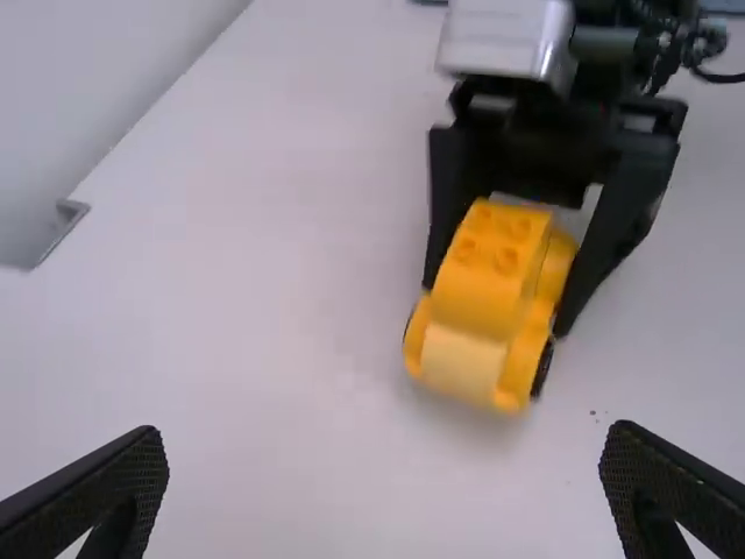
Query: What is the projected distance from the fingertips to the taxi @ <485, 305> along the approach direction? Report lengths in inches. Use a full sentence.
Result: Along the tool axis, the taxi @ <485, 305> sits beyond the tool tip by 3.1 in.
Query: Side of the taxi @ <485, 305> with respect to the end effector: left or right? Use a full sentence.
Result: The side of the gripper that the taxi @ <485, 305> is on is the right.
